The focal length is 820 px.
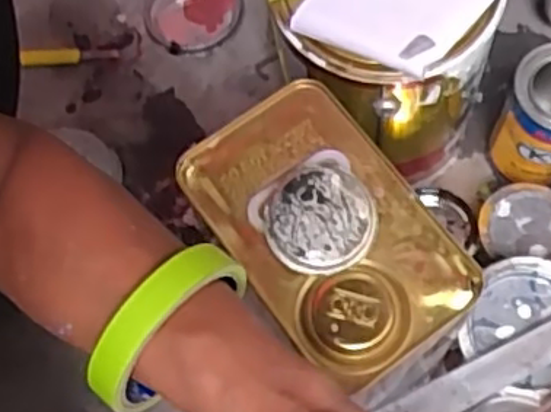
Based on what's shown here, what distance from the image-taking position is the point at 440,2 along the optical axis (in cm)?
54.5

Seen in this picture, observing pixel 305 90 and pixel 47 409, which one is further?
pixel 47 409

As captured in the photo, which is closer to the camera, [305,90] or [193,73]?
[305,90]

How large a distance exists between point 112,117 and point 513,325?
41.5 centimetres

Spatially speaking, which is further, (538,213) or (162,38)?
(162,38)

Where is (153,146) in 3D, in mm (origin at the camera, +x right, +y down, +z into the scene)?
(-110, -55, 743)

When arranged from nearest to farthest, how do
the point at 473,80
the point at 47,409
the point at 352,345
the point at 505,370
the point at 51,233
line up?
the point at 51,233 < the point at 352,345 < the point at 505,370 < the point at 473,80 < the point at 47,409

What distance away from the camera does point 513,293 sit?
1.894 ft

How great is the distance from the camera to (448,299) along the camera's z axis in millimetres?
434

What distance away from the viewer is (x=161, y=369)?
0.37 m

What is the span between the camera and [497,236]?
25.01 inches

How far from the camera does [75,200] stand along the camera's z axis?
0.39m

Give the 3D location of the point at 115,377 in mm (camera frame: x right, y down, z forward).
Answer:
(-73, 78, 378)

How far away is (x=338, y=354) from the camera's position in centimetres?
42.7

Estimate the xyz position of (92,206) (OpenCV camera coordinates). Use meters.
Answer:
(-0.087, 0.000, 0.393)

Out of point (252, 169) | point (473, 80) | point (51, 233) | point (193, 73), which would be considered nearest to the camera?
point (51, 233)

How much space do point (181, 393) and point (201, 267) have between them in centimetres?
5.8

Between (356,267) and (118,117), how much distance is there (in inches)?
15.62

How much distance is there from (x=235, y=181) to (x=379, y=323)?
0.12 meters

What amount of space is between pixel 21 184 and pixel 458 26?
29.9 centimetres

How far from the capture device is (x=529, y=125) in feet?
2.02

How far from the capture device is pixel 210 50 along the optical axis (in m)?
0.81
